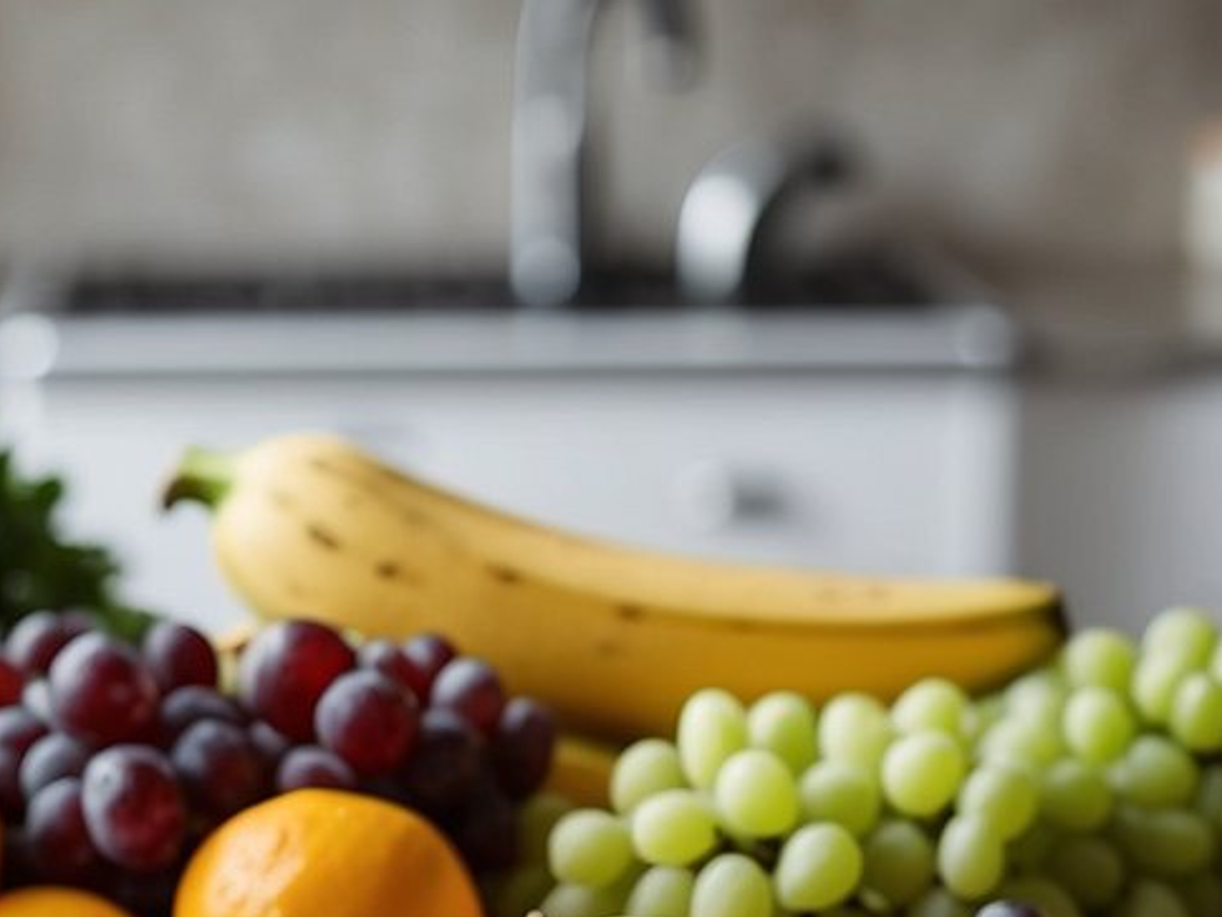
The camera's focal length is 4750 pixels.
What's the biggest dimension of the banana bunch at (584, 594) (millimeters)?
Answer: 220
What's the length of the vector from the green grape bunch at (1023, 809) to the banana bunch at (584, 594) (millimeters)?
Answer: 153
